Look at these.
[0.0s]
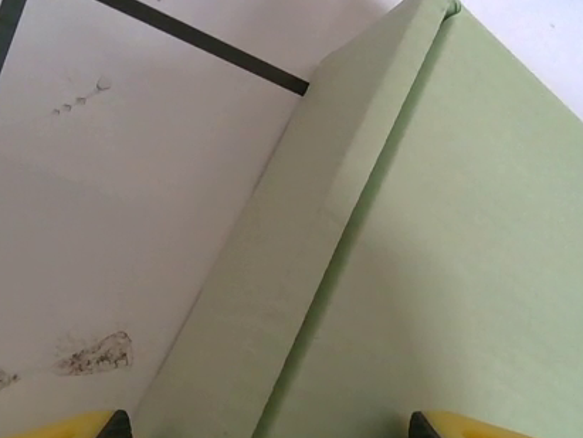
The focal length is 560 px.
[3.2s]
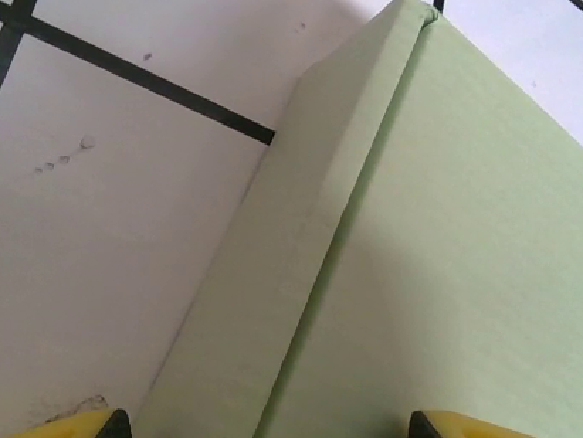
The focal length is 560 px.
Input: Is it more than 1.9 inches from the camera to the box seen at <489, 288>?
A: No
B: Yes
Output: B: Yes
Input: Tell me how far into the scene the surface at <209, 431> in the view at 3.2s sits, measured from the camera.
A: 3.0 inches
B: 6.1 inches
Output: A: 3.0 inches
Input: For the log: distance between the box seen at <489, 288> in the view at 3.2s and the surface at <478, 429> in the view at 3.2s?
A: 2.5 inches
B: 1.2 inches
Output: B: 1.2 inches
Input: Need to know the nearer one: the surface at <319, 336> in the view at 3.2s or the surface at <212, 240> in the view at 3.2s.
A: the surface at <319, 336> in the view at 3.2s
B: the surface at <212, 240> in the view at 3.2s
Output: A: the surface at <319, 336> in the view at 3.2s
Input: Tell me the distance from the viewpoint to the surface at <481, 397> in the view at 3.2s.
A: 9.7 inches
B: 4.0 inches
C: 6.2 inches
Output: B: 4.0 inches
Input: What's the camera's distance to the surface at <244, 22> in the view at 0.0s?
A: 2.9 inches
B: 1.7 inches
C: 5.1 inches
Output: C: 5.1 inches
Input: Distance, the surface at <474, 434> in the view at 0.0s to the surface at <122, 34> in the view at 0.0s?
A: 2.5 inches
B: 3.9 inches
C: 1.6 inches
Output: B: 3.9 inches
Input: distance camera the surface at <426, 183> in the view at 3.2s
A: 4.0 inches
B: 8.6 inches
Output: A: 4.0 inches
